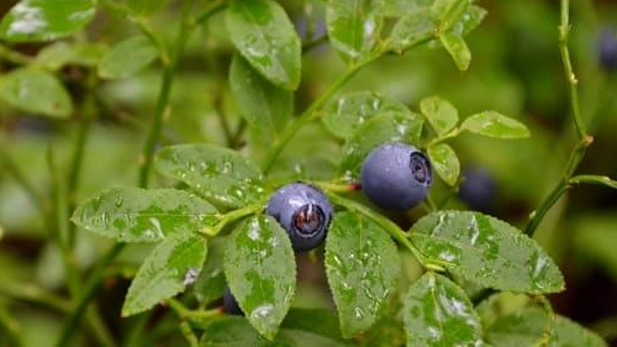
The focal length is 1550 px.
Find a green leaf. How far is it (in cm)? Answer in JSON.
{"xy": [486, 252], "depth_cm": 17.1}
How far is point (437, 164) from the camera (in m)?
0.181
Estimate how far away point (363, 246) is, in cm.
17.4
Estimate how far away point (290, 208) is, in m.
0.173
